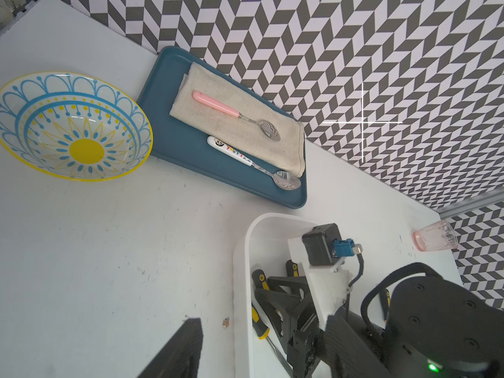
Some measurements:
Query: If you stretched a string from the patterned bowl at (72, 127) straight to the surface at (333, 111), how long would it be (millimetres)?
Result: 477 mm.
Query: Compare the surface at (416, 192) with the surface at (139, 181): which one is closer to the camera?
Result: The surface at (139, 181).
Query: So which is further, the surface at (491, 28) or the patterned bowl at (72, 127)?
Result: The surface at (491, 28).
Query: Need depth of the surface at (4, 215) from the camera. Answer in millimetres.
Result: 203 mm.
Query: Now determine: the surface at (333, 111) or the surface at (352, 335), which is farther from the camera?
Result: The surface at (333, 111).
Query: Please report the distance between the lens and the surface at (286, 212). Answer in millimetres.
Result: 407 mm.
